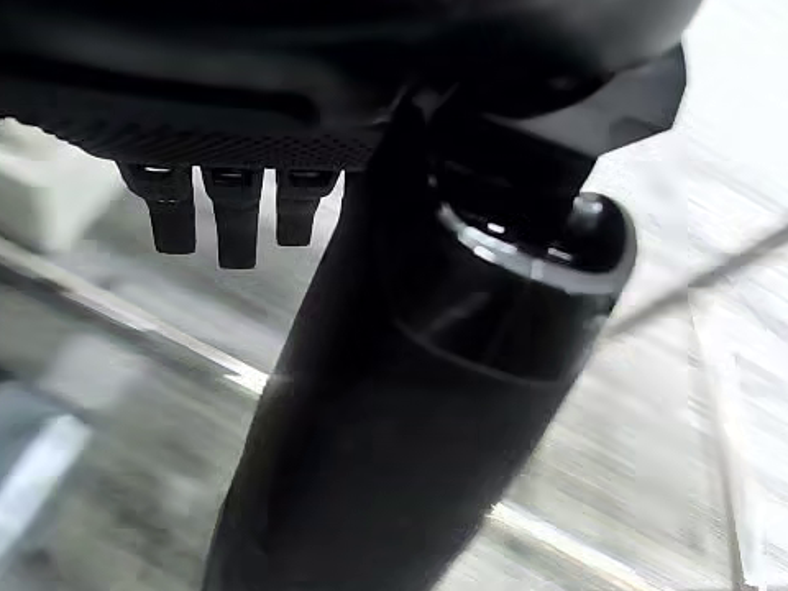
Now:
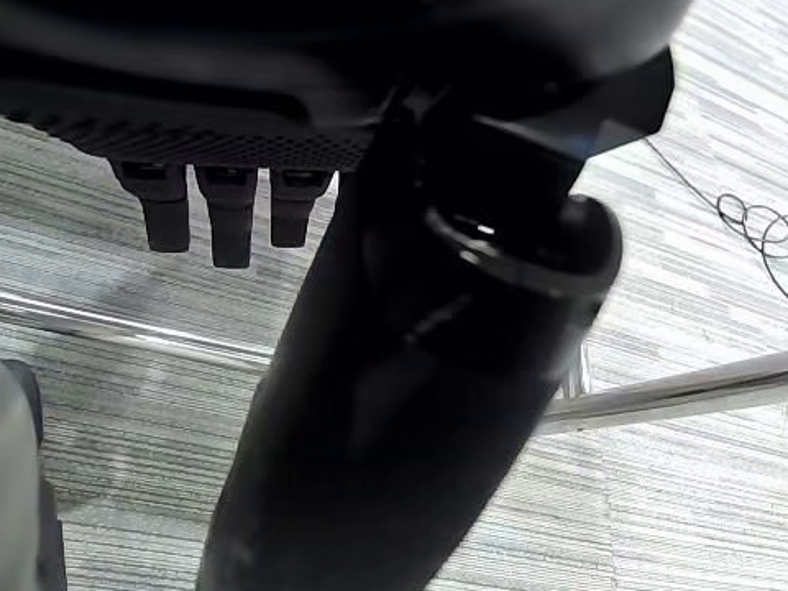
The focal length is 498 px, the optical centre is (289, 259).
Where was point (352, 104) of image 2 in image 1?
on the gripper
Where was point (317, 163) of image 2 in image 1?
on the gripper
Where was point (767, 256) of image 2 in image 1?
out of view
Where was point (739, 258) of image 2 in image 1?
out of view
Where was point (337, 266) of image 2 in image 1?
on the gripper
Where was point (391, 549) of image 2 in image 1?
on the gripper
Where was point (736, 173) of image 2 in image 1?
out of view
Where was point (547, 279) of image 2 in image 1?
on the gripper
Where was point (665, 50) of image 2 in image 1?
on the gripper
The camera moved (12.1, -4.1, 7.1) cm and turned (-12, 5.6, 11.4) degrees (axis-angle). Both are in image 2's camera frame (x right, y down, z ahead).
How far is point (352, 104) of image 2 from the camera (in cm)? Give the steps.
Match in image 1: it moves with the camera, so can't triangulate
Estimated depth ~ 6.2 cm
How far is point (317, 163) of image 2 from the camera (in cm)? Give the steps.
Match in image 1: it moves with the camera, so can't triangulate
Estimated depth ~ 7.8 cm
